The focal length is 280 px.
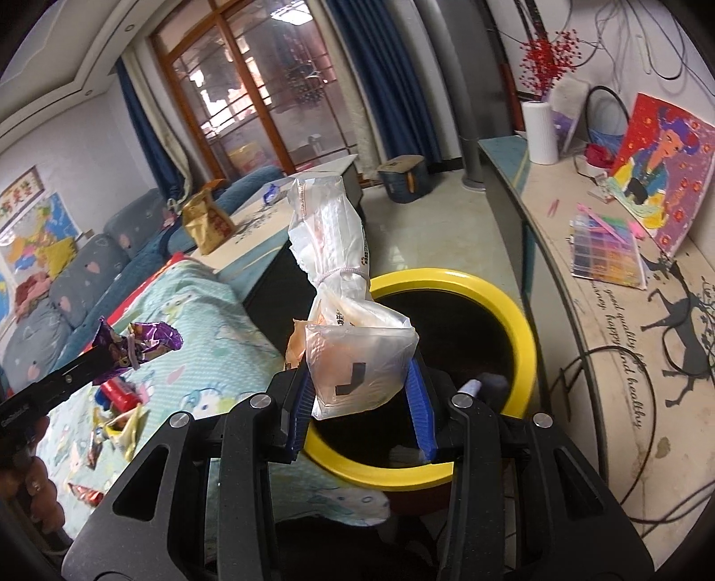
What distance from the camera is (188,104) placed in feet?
6.599

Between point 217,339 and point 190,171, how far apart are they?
2.763m

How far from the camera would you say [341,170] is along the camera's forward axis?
131.4cm

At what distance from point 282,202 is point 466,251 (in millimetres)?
869

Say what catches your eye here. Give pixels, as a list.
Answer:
- cluttered counter (626, 313)
- knotted clear plastic bag (352, 358)
- purple wrapper (147, 342)

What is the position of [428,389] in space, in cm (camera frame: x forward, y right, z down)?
(8.4, 2.3, 3.4)

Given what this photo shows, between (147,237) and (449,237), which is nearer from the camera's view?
(449,237)

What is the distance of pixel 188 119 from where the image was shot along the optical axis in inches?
81.16

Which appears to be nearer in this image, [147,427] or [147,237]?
[147,427]

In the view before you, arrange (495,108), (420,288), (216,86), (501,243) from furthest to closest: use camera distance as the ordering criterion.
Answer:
(216,86) > (495,108) > (501,243) > (420,288)

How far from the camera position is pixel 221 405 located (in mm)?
217

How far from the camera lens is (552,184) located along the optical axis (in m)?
0.546

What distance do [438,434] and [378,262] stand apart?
1269 mm

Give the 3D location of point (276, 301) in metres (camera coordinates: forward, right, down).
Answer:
(0.785, -0.236, 0.050)

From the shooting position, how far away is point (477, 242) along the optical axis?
117.4 cm

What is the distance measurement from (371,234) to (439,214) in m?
0.402

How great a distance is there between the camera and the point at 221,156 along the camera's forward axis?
2.407 metres

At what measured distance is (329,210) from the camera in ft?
0.583
